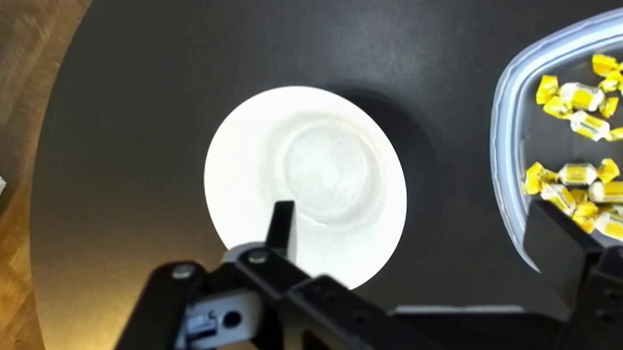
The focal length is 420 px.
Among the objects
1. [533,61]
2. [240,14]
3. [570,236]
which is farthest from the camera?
[240,14]

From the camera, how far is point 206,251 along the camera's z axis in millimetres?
458

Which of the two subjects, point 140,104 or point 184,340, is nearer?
point 184,340

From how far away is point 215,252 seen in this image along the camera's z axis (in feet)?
1.489

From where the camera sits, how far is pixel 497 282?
1.133ft

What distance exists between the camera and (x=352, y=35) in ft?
1.151

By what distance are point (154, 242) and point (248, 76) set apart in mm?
221

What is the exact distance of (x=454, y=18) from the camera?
12.55 inches

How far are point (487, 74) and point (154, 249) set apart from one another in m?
0.387

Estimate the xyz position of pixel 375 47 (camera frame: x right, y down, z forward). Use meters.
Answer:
(0.052, -0.104, 0.346)

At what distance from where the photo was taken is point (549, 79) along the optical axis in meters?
0.292

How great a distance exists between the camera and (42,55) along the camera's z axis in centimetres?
161.1

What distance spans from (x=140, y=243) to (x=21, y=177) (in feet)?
5.396

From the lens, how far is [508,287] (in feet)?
1.125

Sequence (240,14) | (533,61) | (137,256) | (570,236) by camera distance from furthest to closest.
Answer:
(137,256)
(240,14)
(533,61)
(570,236)

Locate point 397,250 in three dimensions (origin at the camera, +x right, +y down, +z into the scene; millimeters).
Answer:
(77, 68, 374)

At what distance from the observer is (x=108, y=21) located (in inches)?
17.45

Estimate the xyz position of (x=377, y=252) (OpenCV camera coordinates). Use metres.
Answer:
(0.050, 0.058, 0.314)

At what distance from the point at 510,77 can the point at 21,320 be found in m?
2.376

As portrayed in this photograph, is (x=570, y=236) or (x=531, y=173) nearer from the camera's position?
(x=570, y=236)

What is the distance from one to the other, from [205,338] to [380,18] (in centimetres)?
29.5

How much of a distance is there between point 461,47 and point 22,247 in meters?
2.114

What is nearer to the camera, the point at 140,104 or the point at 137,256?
the point at 140,104
